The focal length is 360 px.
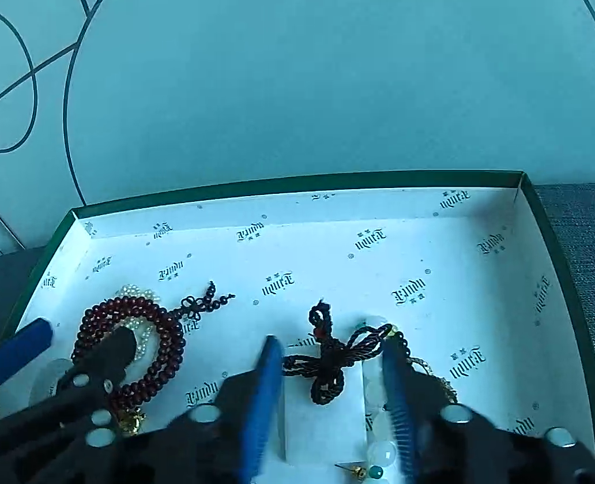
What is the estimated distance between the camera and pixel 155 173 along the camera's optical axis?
271mm

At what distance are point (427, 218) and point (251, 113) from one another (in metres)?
0.135

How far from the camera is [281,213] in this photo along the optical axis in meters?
0.218

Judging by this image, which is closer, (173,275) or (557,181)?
(173,275)

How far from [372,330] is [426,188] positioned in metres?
0.085

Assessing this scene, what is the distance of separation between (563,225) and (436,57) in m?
0.134

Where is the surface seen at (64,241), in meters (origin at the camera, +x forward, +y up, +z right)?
(0.240, 0.003, -0.187)

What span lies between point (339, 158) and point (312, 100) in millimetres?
51

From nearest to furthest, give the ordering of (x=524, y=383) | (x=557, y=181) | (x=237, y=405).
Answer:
(x=237, y=405) → (x=524, y=383) → (x=557, y=181)

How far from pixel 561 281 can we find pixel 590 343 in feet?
0.115

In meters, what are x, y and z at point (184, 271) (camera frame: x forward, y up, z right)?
(0.218, -0.018, -0.072)

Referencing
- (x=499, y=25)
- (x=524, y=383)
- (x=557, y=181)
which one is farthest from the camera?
(x=557, y=181)

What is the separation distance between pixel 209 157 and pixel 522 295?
22.8 centimetres

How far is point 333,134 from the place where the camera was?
0.239m

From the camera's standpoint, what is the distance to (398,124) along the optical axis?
22.9 cm

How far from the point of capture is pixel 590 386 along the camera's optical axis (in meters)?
0.093

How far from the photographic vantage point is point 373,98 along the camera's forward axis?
0.217 m

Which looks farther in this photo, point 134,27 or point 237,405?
point 134,27

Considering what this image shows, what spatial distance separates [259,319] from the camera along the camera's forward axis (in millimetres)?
183

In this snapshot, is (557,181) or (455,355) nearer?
(455,355)

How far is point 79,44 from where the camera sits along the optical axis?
18.5 centimetres

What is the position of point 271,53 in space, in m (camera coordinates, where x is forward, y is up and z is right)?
(0.198, 0.117, -0.019)

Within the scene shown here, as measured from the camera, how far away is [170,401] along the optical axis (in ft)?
0.527
